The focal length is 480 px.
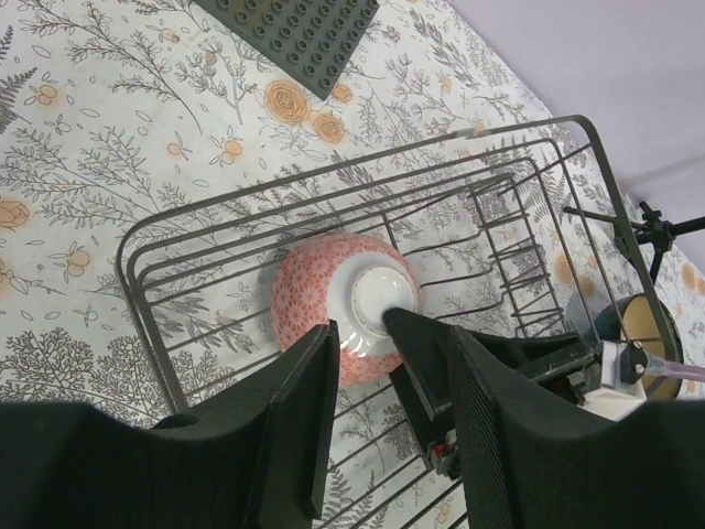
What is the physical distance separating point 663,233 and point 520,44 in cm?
27.7

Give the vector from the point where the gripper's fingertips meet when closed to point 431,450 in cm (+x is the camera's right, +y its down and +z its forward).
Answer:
(3.9, 10.0, 15.3)

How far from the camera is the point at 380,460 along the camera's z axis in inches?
14.88

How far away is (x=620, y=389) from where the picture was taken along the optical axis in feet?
0.943

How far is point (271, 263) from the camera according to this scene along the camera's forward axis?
1.206 feet

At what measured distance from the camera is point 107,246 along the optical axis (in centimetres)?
31.8

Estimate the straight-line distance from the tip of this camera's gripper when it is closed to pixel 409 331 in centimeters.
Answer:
15.0

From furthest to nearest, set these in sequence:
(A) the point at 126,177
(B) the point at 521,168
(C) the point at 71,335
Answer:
(B) the point at 521,168 > (A) the point at 126,177 > (C) the point at 71,335

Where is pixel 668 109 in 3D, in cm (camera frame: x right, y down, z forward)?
(36.0, -17.7, 50.6)

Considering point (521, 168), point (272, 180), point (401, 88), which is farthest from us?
point (521, 168)

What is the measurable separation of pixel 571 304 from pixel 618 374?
0.248 m

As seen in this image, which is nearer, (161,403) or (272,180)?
(161,403)

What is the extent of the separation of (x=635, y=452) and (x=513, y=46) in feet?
1.914

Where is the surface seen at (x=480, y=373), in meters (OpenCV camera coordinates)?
(0.027, 0.023, 0.097)

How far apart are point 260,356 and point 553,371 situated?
0.664 ft

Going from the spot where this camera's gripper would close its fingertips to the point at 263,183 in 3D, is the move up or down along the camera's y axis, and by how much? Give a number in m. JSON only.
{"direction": "up", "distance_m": 0.083}

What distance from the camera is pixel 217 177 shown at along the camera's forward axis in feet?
1.183

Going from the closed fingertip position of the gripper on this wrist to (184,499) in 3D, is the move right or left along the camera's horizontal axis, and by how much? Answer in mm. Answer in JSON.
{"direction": "left", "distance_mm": 30}

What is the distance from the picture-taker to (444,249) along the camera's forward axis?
17.76 inches

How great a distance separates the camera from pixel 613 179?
16.14 inches

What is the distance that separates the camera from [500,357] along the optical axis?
27.2 cm

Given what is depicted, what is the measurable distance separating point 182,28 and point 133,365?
9.82 inches

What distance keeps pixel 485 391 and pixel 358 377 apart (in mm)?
238

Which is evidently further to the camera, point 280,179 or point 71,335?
point 280,179

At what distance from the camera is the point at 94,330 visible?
1.003 ft

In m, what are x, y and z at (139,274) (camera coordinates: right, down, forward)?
(-0.139, 0.007, 0.324)

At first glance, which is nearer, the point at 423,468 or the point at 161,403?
the point at 161,403
